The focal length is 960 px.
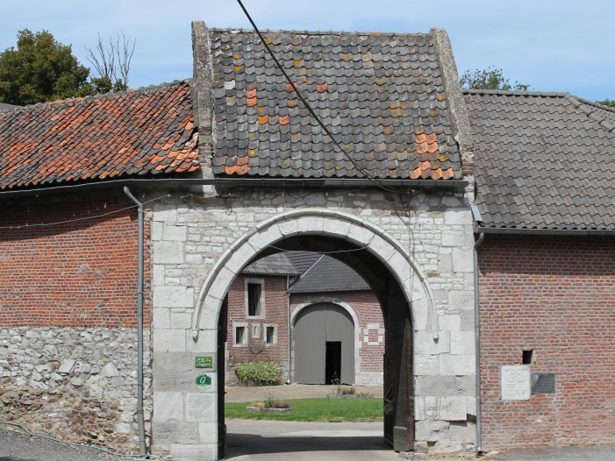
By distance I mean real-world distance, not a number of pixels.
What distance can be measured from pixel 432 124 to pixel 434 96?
2.58 ft

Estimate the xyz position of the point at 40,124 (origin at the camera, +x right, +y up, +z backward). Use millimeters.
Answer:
(-5078, 2029, -18750)

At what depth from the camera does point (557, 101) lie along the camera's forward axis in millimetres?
19884

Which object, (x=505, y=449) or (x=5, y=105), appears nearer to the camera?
(x=505, y=449)

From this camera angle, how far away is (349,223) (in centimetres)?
1582

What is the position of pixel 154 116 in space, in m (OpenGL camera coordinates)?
(-2.70, 2.03, -17.34)

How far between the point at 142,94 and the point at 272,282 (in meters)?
23.0

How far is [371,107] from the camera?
17.0 m

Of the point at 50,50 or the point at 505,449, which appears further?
the point at 50,50

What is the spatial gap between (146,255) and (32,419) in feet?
11.0

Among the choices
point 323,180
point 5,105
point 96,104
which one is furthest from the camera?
point 5,105

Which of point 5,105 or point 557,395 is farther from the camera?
point 5,105

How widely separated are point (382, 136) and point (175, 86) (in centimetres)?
429

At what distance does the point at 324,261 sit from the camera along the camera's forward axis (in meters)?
41.6

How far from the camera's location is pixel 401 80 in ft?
57.6

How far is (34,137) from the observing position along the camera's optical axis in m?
18.2

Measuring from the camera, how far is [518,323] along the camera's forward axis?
16.1 metres

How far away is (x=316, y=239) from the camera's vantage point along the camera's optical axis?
56.7 feet

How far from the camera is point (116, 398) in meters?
15.4

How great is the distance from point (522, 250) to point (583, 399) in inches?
108

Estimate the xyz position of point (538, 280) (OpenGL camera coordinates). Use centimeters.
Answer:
(394, -85, -1628)

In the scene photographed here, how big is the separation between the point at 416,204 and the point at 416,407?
3.34 metres

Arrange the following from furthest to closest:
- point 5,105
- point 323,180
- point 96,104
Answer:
point 5,105 > point 96,104 > point 323,180
